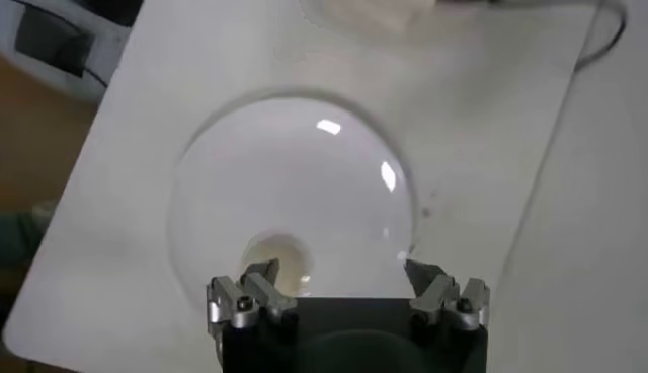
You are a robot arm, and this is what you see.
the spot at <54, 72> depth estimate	84.1 centimetres
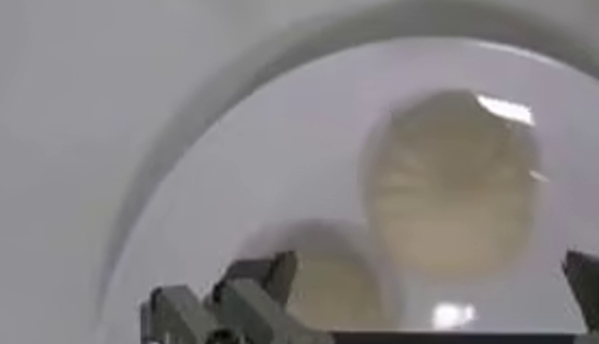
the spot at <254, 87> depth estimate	35.4 centimetres
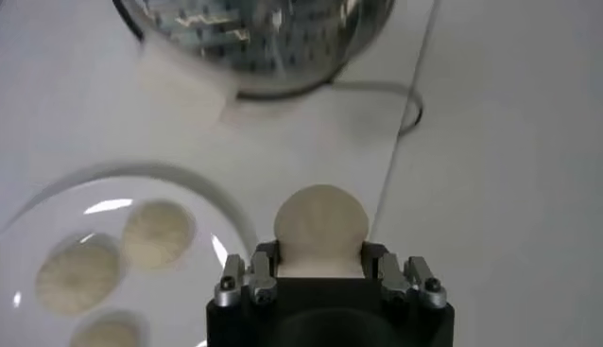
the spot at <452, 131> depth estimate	50.5 centimetres
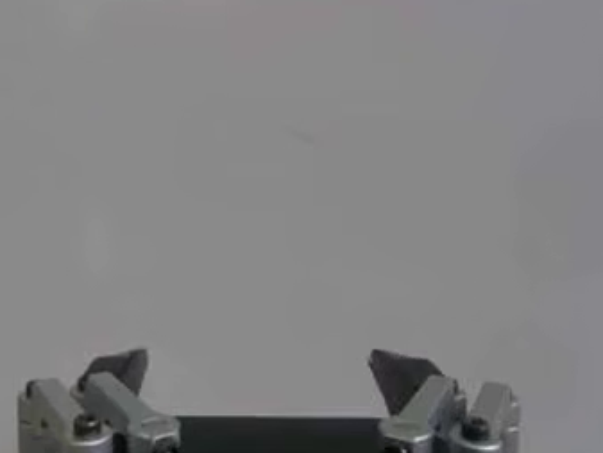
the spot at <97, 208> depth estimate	45.5 centimetres
